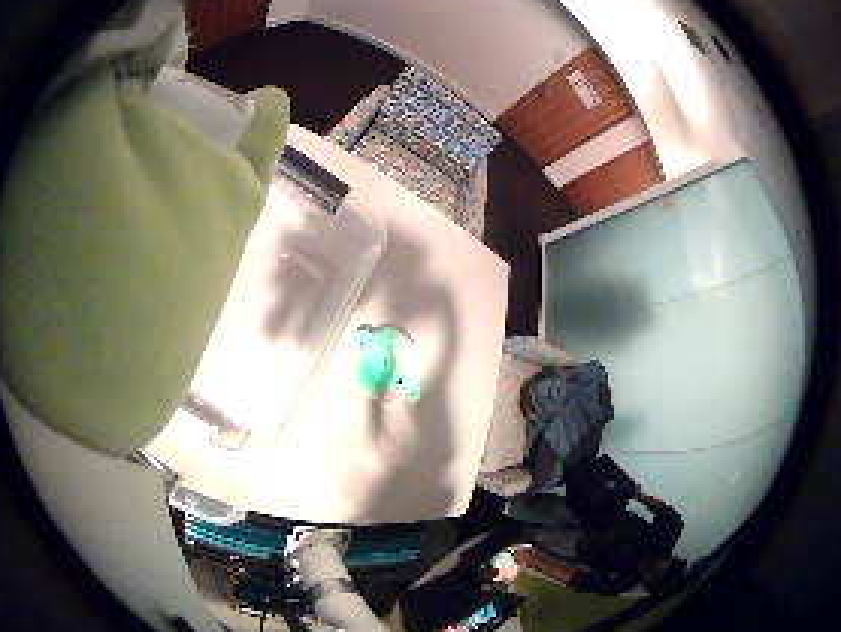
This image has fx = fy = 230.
Prompt: Let me know the depth of the teal plush toy at pixel x=388, y=349. Answer in inches.
Response: 15.1 inches

Prompt: Edge to edge, how wide is the teal plush toy at pixel x=388, y=349 (inches)?
Response: 4.1 inches

